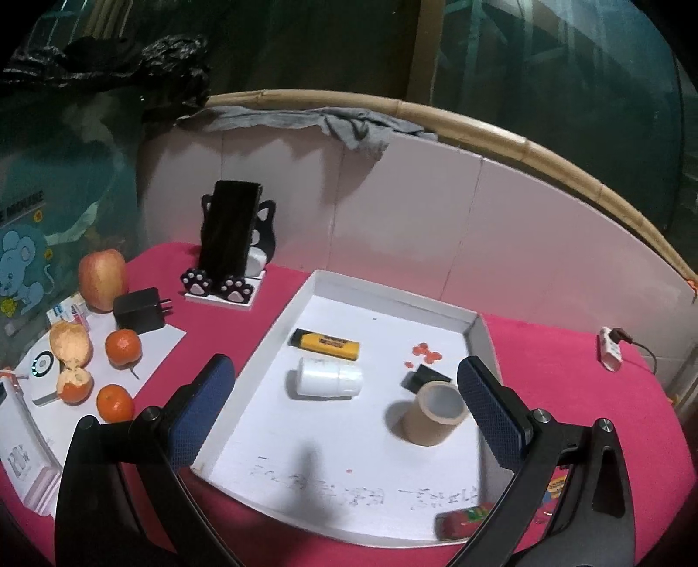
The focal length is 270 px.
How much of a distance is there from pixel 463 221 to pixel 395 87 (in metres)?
0.29

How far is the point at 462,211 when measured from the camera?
355 millimetres

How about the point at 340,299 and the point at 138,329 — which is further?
the point at 340,299

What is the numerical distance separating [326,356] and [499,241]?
1.006 ft

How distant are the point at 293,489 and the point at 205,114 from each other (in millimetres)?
485

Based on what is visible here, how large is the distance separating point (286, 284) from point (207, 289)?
0.405ft

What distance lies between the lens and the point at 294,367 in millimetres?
273

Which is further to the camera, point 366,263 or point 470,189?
point 366,263

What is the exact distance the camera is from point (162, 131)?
335 millimetres

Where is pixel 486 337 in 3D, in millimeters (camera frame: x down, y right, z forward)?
(68, 183, 313)

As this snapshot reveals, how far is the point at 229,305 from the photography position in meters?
0.33

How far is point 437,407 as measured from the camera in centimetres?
20.6

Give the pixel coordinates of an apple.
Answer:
(102, 279)

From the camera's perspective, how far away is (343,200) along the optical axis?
37.4 cm

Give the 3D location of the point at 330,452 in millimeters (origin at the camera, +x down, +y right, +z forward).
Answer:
(143, -12, 198)

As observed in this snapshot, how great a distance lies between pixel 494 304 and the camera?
41.7cm

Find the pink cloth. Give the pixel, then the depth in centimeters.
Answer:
(566, 362), 32.9 centimeters

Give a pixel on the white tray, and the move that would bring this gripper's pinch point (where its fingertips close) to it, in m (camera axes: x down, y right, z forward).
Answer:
(383, 292), offset (-0.025, 0.053, 0.238)

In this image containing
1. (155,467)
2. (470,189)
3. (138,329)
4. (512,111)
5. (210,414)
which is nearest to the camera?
(155,467)

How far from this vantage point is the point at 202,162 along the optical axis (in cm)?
36.3
